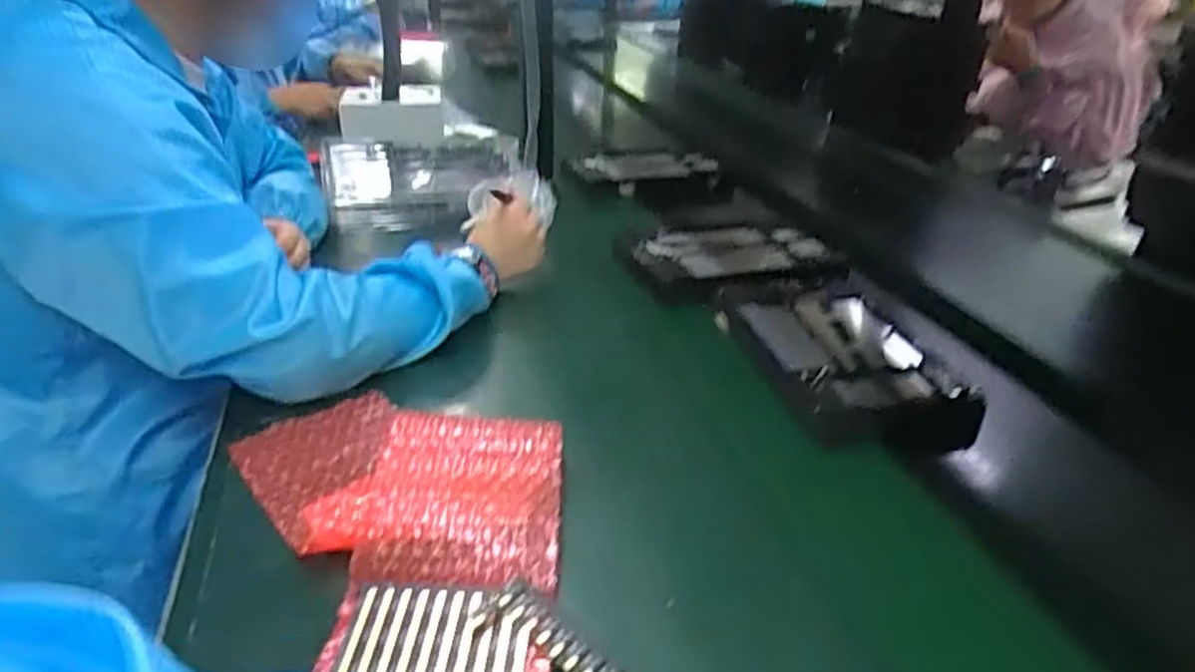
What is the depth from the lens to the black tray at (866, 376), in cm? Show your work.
Edges: (733, 285), (943, 453)
True size across the line of sight: about 25.0 cm
Size in pixels = sqrt((943 - 733)^2 + (453 - 285)^2) = 269 px
Focal length: about 740 px
Distance from the camera = focal length * true size / size in pixels = 740 * 25.0 / 269 = 68.8 cm
